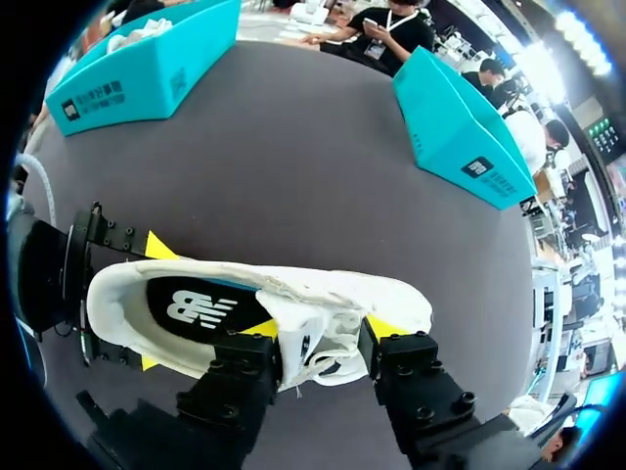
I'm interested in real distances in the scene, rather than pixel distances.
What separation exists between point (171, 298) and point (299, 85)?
0.365m

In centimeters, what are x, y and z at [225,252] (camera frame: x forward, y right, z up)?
(18.9, -10.2, -1.1)

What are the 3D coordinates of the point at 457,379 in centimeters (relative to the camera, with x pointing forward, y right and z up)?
(24.5, 22.7, -24.2)

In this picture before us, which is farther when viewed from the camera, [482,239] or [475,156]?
[482,239]

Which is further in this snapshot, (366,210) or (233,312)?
(366,210)

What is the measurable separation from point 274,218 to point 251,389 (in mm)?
178

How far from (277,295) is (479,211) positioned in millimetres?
464

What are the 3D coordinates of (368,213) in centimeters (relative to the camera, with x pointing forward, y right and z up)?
(25.7, 5.2, 3.4)

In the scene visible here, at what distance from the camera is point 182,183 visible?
18.7 cm

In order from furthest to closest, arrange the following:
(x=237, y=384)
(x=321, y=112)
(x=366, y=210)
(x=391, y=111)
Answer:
1. (x=391, y=111)
2. (x=321, y=112)
3. (x=366, y=210)
4. (x=237, y=384)

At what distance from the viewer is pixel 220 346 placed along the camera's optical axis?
0.071 meters

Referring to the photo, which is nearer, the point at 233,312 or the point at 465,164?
the point at 233,312

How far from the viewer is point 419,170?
12.58 inches

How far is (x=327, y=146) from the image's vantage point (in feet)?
0.867

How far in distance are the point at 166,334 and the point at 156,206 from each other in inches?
5.52

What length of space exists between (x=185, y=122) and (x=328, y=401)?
40.0 cm

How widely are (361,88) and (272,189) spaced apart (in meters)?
0.317

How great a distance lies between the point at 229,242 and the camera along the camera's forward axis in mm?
192

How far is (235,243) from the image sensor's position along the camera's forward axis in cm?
19.5

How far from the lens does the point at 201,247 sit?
18.1cm

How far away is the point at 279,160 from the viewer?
0.234 metres

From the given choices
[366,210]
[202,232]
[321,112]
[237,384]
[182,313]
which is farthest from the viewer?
[321,112]

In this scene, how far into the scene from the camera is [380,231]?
0.256 metres
